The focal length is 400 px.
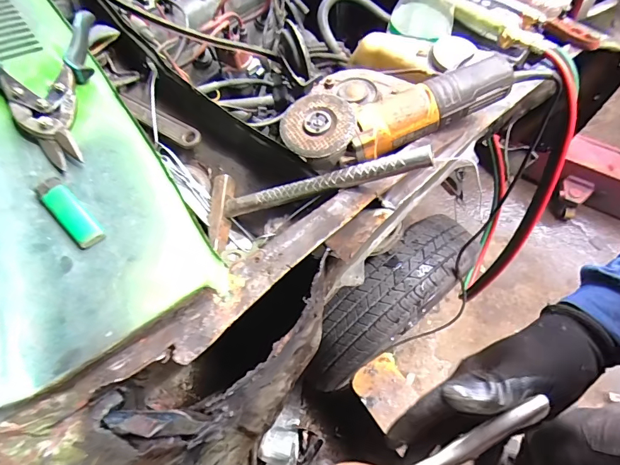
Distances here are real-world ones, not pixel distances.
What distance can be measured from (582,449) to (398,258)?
42.6cm

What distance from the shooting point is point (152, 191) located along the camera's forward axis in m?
0.393

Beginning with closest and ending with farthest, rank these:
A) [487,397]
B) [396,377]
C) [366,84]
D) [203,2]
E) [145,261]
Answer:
[487,397] → [145,261] → [366,84] → [203,2] → [396,377]

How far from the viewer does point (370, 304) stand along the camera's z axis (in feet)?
2.678

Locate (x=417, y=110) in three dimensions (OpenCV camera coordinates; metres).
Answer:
(0.125, -0.142, 0.472)

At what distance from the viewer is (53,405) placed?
310 millimetres

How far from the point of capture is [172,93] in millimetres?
570

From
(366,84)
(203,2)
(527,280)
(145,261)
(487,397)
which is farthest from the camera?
(527,280)

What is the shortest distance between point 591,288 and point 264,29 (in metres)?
0.835

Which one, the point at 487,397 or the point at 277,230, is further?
the point at 277,230

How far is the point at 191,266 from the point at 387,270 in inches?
20.75

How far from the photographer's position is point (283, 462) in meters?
1.154

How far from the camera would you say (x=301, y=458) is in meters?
1.159

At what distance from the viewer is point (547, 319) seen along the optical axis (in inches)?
13.49

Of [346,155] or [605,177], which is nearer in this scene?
[346,155]

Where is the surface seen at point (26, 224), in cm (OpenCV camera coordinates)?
(-24.9, -0.7, 35.6)

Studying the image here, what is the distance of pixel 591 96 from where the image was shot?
0.796m

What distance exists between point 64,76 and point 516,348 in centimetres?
51.1

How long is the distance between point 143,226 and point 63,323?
0.333ft

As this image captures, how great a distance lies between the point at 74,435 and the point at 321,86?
1.685 feet

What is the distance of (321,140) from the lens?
437mm

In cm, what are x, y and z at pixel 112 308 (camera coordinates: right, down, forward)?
(-16.1, 6.2, 32.9)
